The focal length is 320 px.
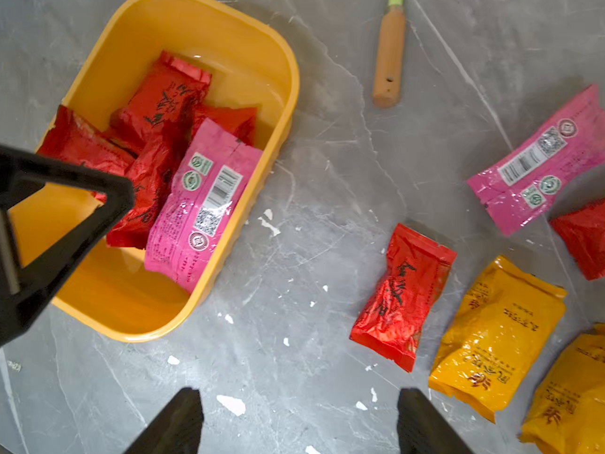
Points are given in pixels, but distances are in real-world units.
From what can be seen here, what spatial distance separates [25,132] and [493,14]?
479 mm

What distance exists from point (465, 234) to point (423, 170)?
0.214ft

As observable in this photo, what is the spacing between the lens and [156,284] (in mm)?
284

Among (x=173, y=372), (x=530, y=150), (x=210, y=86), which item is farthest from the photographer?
(x=210, y=86)

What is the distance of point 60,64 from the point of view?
31.7 centimetres

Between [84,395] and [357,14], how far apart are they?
42.3 centimetres

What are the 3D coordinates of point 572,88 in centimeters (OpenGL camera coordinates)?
(25.2, 12.1, -30.3)

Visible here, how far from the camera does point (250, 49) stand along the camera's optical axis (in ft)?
0.884

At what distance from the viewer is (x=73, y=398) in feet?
0.914

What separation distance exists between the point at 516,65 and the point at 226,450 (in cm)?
42.1

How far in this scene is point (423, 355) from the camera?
27.6cm

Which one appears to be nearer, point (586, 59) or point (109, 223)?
point (109, 223)

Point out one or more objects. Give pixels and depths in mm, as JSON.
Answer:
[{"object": "grey table", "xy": [323, 177], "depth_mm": 297}]

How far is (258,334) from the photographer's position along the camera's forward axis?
0.923 ft

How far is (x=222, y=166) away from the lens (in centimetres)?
24.0

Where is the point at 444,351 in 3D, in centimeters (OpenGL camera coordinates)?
(11.4, -9.3, -25.9)

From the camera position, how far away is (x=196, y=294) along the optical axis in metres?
0.221
